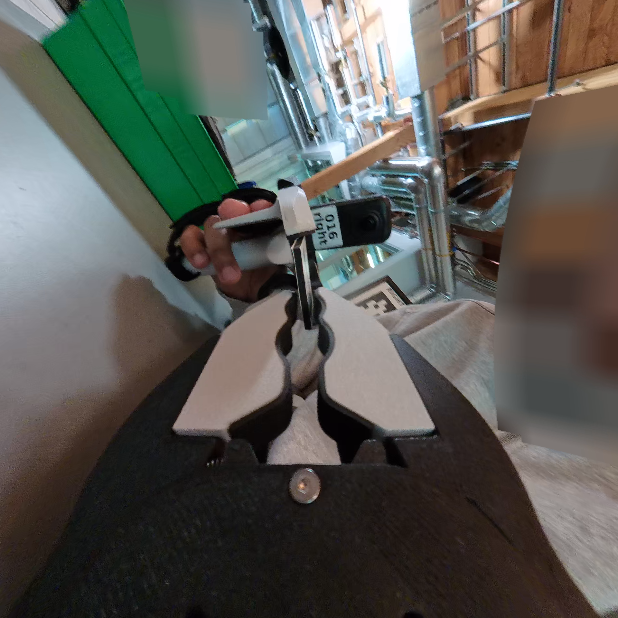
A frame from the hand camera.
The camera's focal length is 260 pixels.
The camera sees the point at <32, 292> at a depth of 11 cm.
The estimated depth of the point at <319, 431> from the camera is 27 cm.
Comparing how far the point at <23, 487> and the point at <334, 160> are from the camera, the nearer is the point at <23, 487>.
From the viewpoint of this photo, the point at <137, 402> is 13 cm away.
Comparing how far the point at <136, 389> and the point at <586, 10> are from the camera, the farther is the point at <586, 10>.
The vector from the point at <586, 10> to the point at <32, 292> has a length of 323 cm.
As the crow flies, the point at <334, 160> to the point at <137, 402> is 459 cm.
